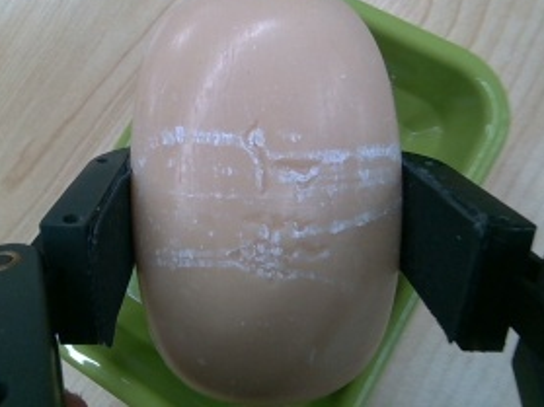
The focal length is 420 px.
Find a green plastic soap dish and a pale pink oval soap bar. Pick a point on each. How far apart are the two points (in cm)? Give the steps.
Green plastic soap dish: at (455, 94), depth ~ 12.1 cm
Pale pink oval soap bar: at (266, 193), depth ~ 7.3 cm
Difference in the image plane ~ 6.5 cm
Depth difference = 12.1 - 7.3 = 4.8 cm
Straight-line distance = sqrt(difference in the image plane**2 + depth difference**2) = sqrt(6.5**2 + 4.8**2) = 8.1 cm
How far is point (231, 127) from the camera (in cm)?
7.4
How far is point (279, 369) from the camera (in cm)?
7.8
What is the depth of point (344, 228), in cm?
7.5
